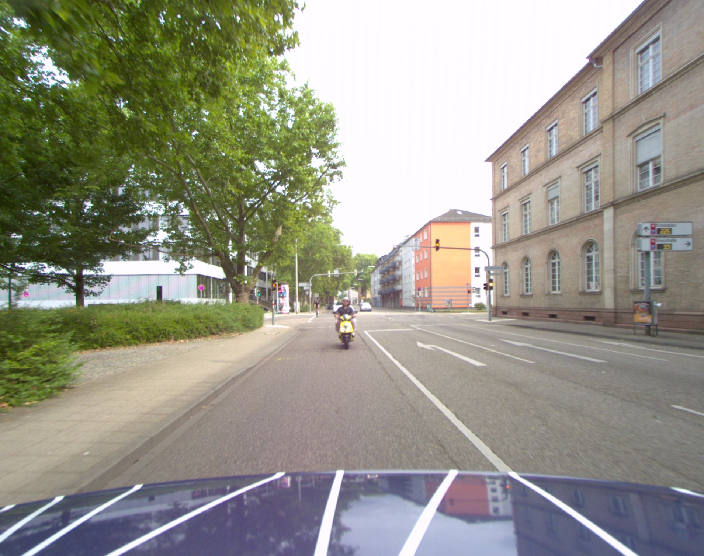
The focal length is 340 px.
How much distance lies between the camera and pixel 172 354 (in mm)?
10424

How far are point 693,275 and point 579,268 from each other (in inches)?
250

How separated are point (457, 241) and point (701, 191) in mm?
33529

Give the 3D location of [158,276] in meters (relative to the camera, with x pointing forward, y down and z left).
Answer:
(41.61, -0.06, 24.42)

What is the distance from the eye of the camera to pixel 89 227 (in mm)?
21209

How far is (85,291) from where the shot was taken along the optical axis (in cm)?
2225

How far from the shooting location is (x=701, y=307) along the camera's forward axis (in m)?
12.6

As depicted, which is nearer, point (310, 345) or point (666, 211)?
point (310, 345)

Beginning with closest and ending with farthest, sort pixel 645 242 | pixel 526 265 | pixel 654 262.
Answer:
pixel 645 242
pixel 654 262
pixel 526 265

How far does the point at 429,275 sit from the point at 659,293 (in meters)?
33.0

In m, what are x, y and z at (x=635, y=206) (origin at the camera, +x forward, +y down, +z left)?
(15.47, -3.09, -12.42)

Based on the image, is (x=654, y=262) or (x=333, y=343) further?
(x=654, y=262)

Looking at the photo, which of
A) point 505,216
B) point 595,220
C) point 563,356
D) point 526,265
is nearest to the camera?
point 563,356

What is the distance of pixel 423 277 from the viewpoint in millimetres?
50298

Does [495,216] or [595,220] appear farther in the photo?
[495,216]

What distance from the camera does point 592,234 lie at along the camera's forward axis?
18428 millimetres

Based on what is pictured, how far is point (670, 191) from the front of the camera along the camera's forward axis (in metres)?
14.0

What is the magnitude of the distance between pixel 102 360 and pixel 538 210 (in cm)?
2501

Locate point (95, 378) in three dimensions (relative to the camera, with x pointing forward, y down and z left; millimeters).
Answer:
(6963, 2192, 5592)

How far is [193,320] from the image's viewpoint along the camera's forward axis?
1379cm

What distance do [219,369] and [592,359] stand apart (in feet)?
31.0

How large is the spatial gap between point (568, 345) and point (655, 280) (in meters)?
6.81

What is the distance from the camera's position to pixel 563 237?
20623 millimetres
